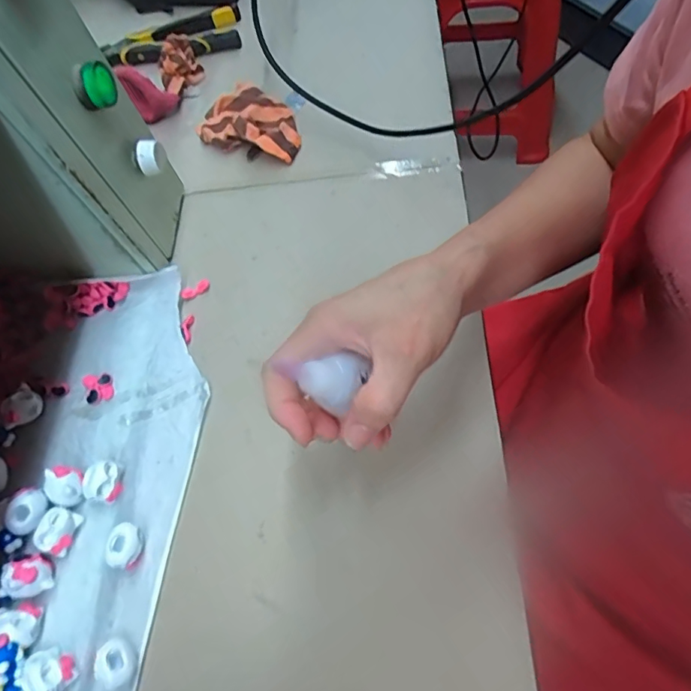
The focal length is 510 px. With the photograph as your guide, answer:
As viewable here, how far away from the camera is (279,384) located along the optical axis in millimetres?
260

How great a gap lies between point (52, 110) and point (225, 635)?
32.1 cm

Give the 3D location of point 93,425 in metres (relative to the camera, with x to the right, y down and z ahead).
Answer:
(-0.176, 0.056, 0.352)

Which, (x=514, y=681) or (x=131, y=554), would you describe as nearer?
(x=514, y=681)

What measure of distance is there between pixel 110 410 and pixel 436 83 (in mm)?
602

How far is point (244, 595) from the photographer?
12.15 inches

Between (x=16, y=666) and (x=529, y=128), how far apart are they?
4.516 feet

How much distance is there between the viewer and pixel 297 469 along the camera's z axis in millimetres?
343

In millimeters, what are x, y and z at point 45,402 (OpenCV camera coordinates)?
(-217, 41, 362)

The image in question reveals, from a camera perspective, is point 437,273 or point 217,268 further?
point 217,268

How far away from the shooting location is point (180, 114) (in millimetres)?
517

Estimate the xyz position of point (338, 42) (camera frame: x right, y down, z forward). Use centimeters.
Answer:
(-0.9, -36.3, 59.2)

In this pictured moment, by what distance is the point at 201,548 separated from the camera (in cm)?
32.0

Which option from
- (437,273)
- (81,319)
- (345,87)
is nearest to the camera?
(437,273)

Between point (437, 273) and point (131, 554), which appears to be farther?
point (131, 554)

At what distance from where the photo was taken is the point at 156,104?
0.518m

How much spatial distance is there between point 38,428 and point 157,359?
0.094 metres

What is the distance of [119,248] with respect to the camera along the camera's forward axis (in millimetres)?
376

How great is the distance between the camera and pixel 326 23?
57.6 centimetres

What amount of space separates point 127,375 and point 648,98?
1.241ft

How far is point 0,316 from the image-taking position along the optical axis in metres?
0.388

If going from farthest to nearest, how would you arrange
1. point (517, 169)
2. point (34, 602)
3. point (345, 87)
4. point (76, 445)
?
point (517, 169), point (345, 87), point (76, 445), point (34, 602)

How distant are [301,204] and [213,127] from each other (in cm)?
13.9
